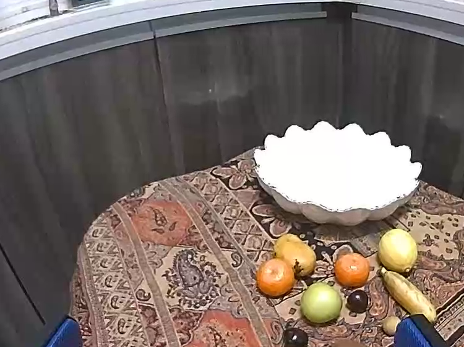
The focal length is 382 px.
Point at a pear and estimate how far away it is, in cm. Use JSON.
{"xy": [295, 253], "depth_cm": 49.0}
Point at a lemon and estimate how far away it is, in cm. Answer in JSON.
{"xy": [398, 250], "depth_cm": 46.7}
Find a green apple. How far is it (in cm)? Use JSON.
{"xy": [321, 302], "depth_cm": 41.6}
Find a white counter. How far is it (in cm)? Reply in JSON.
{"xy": [180, 5], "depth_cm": 59.4}
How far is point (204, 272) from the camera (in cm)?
51.5
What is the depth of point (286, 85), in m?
0.813
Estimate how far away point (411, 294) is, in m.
0.423
